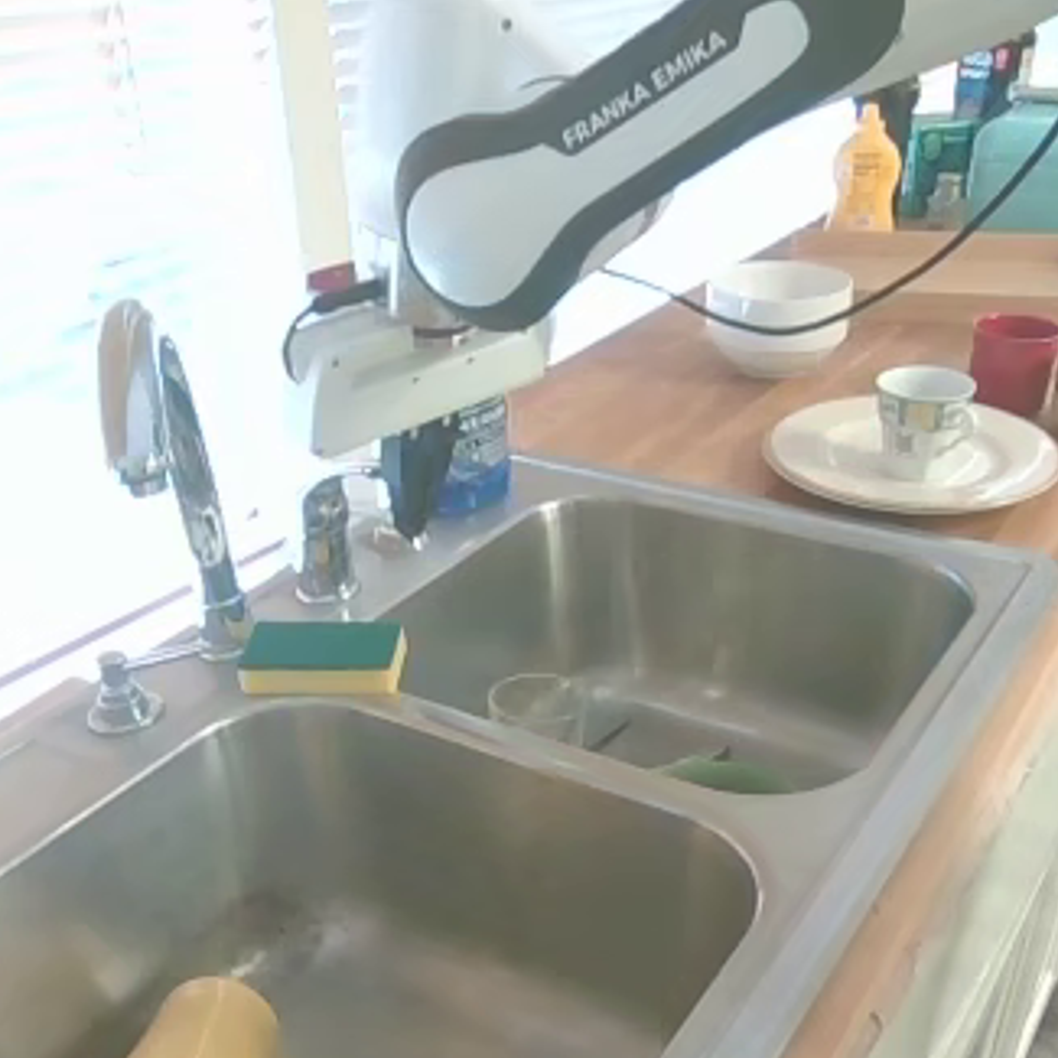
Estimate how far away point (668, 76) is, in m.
0.54
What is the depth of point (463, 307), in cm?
62.6
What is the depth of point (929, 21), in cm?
51.9
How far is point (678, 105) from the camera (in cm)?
54.3
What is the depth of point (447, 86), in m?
0.66
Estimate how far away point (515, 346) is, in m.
0.83
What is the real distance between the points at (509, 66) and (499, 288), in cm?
13.9
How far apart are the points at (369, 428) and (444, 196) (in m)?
0.21
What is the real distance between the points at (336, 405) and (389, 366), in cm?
4.2
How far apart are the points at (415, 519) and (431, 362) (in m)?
0.12
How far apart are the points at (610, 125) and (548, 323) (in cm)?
28.2
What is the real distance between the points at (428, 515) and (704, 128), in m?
0.39
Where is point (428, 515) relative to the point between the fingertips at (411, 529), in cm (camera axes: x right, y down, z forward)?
1.3, -0.7, -1.3
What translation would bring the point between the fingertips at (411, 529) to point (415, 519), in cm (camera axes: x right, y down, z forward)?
0.5, -0.4, -2.1
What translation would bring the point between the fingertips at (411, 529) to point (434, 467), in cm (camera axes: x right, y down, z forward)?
1.9, -3.6, -3.8
